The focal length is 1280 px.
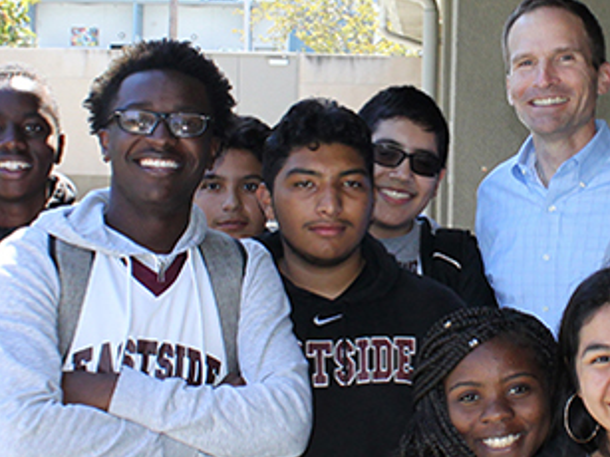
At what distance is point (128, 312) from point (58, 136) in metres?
1.51

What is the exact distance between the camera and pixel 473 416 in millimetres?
2474

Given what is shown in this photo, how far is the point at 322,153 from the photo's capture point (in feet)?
9.46

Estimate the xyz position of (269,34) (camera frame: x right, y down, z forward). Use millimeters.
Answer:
(-929, -5266, 35336)

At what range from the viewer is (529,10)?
3.31 meters

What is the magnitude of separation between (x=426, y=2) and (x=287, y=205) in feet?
23.0

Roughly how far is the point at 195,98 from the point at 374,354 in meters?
0.65

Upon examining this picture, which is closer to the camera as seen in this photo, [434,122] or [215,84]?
[215,84]

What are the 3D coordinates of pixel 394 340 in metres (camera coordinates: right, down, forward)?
(0.19, 0.24, 2.76)

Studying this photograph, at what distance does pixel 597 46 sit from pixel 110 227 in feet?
4.63

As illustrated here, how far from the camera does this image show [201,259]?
260 centimetres

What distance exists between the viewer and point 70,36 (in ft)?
199

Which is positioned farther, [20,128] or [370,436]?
[20,128]

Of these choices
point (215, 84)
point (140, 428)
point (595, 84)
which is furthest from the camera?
point (595, 84)

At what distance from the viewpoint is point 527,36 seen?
3279 mm

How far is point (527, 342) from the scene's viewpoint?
8.19ft

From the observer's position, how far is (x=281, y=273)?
2.92m

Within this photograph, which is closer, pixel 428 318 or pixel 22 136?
pixel 428 318

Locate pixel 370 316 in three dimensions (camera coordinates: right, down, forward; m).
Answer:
(0.14, 0.19, 2.80)

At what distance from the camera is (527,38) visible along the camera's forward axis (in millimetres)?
3276

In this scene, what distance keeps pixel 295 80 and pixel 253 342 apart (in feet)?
70.1

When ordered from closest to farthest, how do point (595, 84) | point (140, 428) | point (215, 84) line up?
point (140, 428), point (215, 84), point (595, 84)

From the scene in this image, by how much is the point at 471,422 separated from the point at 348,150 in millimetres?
736
